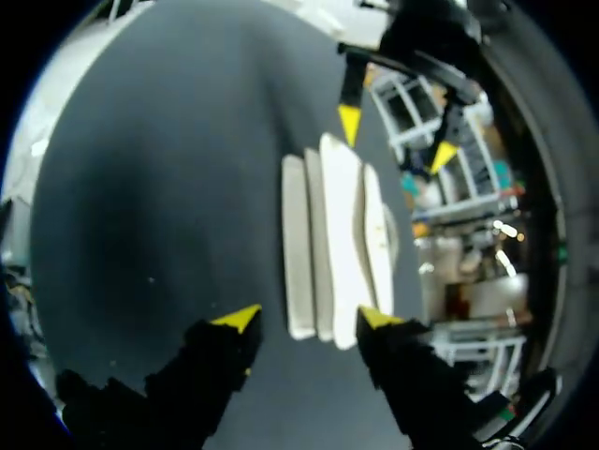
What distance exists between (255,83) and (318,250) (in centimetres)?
23.9

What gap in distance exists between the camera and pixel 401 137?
97.77 inches

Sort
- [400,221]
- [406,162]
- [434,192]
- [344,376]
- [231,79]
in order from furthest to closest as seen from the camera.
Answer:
[406,162]
[434,192]
[400,221]
[344,376]
[231,79]

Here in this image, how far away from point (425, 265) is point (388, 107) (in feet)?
9.96

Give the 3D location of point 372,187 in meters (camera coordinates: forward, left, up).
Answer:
(0.231, -0.077, 0.055)

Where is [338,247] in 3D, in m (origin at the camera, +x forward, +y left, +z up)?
(0.164, -0.025, -0.012)

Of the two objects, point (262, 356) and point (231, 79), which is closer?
point (262, 356)

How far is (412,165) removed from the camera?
2493 millimetres

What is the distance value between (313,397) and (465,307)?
4710 mm

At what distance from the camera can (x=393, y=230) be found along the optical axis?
37.6 centimetres

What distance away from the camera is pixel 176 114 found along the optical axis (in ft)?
0.45

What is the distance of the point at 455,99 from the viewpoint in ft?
0.40

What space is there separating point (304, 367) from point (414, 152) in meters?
3.15

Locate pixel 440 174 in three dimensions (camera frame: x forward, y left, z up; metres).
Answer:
(2.159, -1.756, 0.776)

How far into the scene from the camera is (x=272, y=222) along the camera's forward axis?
0.643 ft

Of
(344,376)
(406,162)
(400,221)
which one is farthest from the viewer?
(406,162)

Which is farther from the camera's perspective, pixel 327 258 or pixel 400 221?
pixel 400 221

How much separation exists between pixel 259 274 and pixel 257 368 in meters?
0.09

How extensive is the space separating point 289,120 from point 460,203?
2.61 metres

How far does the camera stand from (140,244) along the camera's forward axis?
0.11 m

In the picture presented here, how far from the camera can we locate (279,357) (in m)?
0.17

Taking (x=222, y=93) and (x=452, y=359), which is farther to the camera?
(x=452, y=359)

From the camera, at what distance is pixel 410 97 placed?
2693mm
